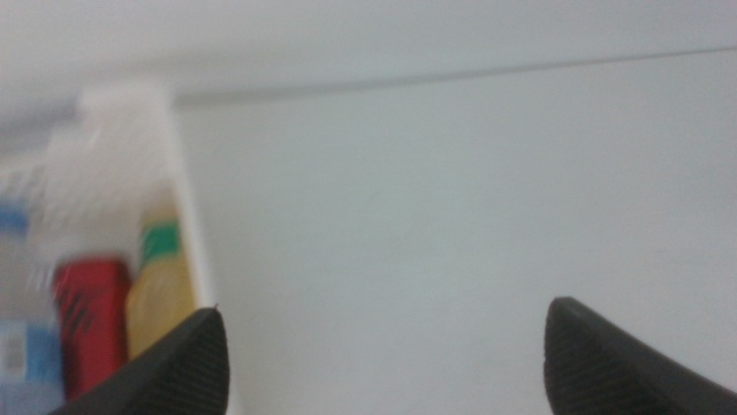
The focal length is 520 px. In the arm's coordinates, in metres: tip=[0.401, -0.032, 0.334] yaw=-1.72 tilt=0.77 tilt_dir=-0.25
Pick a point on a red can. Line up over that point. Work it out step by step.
Red can: at (93, 323)
Going straight down, the gripper lands at: (346, 396)
Gap right in the picture ~ -0.181 m
Gap up in the picture ~ 0.055 m
Picture right, in the arm's axes = (cos(yaw), sin(yaw)) = (cos(-1.72), sin(-1.72)) = (-0.149, -0.989)
Picture up, in the arm's axes = (-sin(yaw), cos(yaw)) = (0.989, -0.149)
Move = gap right * picture right + gap up * picture up = -0.181 * (-0.149, -0.989) + 0.055 * (0.989, -0.149) = (0.081, 0.171) m
Goal = tip + move = (0.401, -0.032) + (0.081, 0.171) = (0.482, 0.139) m
Distance to move = sqrt(0.081**2 + 0.171**2) = 0.189 m
Lined up already (within 0.02 m)? 0.189 >= 0.02, so no
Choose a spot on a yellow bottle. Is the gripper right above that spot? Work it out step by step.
Yellow bottle: at (160, 293)
Going straight down, the gripper lands at: (346, 396)
Gap right in the picture ~ -0.138 m
Gap up in the picture ~ 0.076 m
Picture right, in the arm's axes = (cos(yaw), sin(yaw)) = (cos(-1.72), sin(-1.72)) = (-0.149, -0.989)
Picture up, in the arm's axes = (-sin(yaw), cos(yaw)) = (0.989, -0.149)
Move = gap right * picture right + gap up * picture up = -0.138 * (-0.149, -0.989) + 0.076 * (0.989, -0.149) = (0.096, 0.125) m
Goal = tip + move = (0.401, -0.032) + (0.096, 0.125) = (0.497, 0.093) m
Distance to move = sqrt(0.096**2 + 0.125**2) = 0.158 m
Lined up (within 0.02 m)? 0.158 >= 0.02, so no
